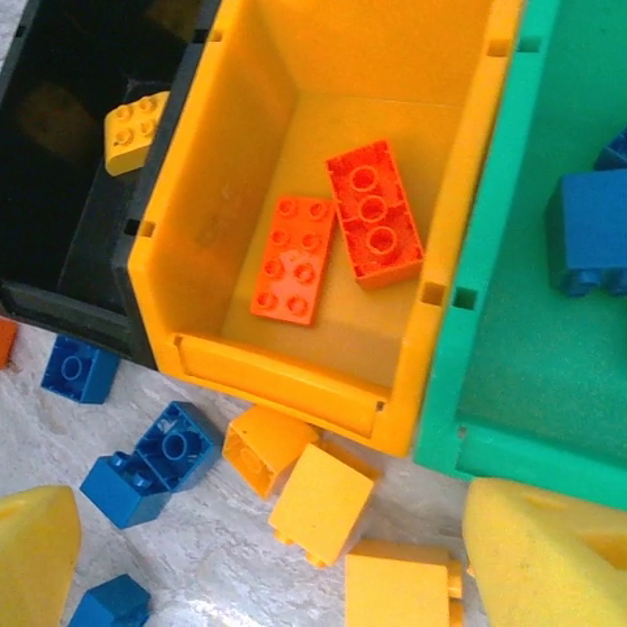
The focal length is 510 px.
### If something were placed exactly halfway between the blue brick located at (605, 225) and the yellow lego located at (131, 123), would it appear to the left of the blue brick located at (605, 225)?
yes

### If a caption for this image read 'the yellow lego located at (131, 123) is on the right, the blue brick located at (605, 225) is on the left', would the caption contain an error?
yes

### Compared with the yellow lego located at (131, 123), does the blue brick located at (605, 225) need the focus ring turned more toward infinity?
no

